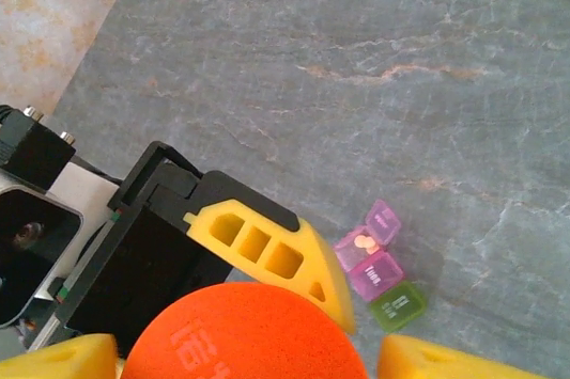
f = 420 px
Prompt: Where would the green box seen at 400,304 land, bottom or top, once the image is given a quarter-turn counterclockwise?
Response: top

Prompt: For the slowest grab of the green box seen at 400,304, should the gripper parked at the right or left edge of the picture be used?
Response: left

